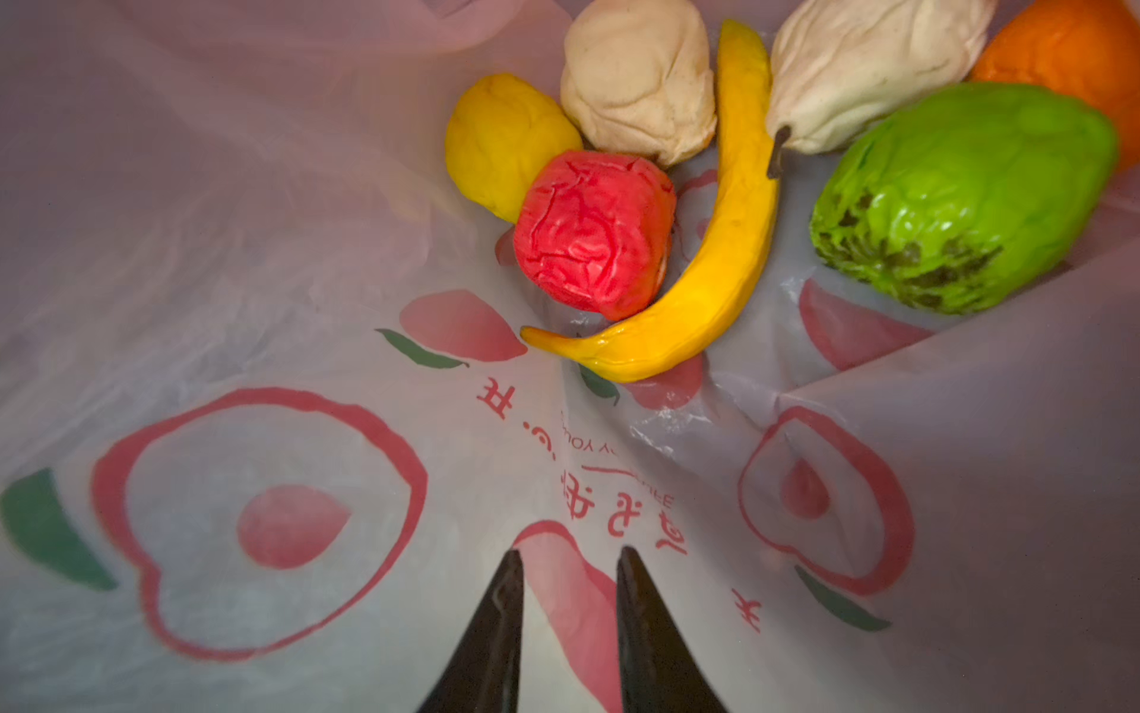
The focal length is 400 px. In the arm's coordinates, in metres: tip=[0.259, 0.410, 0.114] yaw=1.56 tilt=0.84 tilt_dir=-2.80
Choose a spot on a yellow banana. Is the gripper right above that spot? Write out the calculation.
Yellow banana: at (683, 322)
Going straight down, the gripper lands at: (636, 531)
Error right in the image ~ 0.030 m
Error up in the image ~ 0.078 m
Image right, in the arm's axes = (cos(yaw), sin(yaw)) = (cos(1.56), sin(1.56)) = (0.011, 1.000)
Image up, in the arm's axes = (-sin(yaw), cos(yaw)) = (-1.000, 0.011)
Move = error right * image right + error up * image up = 0.030 * (0.011, 1.000) + 0.078 * (-1.000, 0.011) = (-0.078, 0.031) m
Goal = tip + move = (0.259, 0.410) + (-0.078, 0.031) = (0.181, 0.441) m
Distance to move = sqrt((-0.078)**2 + 0.031**2) = 0.084 m
Lined up (within 0.02 m)? 0.084 >= 0.02, so no
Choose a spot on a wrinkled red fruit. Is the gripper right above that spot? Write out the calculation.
Wrinkled red fruit: at (595, 221)
Going straight down, the gripper lands at: (636, 531)
Error right in the image ~ 0.001 m
Error up in the image ~ 0.114 m
Image right, in the arm's axes = (cos(yaw), sin(yaw)) = (cos(1.56), sin(1.56)) = (0.011, 1.000)
Image up, in the arm's axes = (-sin(yaw), cos(yaw)) = (-1.000, 0.011)
Move = error right * image right + error up * image up = 0.001 * (0.011, 1.000) + 0.114 * (-1.000, 0.011) = (-0.114, 0.002) m
Goal = tip + move = (0.259, 0.410) + (-0.114, 0.002) = (0.145, 0.412) m
Distance to move = sqrt((-0.114)**2 + 0.002**2) = 0.114 m
Lined up (within 0.02 m)? 0.114 >= 0.02, so no
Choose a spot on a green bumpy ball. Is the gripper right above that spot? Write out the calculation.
Green bumpy ball: at (956, 204)
Going straight down, the gripper lands at: (636, 531)
Error right in the image ~ 0.108 m
Error up in the image ~ 0.089 m
Image right, in the arm's axes = (cos(yaw), sin(yaw)) = (cos(1.56), sin(1.56)) = (0.011, 1.000)
Image up, in the arm's axes = (-sin(yaw), cos(yaw)) = (-1.000, 0.011)
Move = error right * image right + error up * image up = 0.108 * (0.011, 1.000) + 0.089 * (-1.000, 0.011) = (-0.088, 0.109) m
Goal = tip + move = (0.259, 0.410) + (-0.088, 0.109) = (0.171, 0.519) m
Distance to move = sqrt((-0.088)**2 + 0.109**2) = 0.140 m
Lined up (within 0.02 m)? 0.140 >= 0.02, so no
